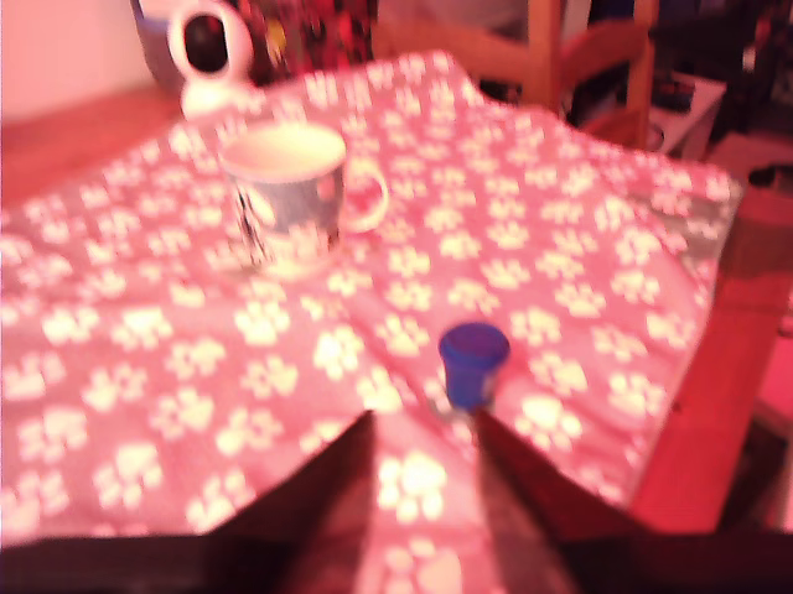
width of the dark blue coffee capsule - 3.1 centimeters
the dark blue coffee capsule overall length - 4.3 centimeters
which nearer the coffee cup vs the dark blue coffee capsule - The dark blue coffee capsule
